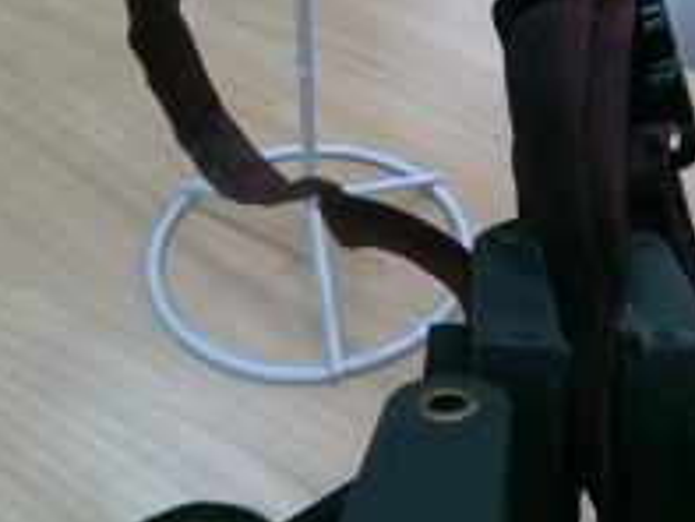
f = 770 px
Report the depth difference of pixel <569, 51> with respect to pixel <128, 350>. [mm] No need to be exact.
approximately -232mm
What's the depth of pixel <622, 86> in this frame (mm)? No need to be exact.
approximately 80mm
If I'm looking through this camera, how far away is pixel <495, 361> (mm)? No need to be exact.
approximately 76mm
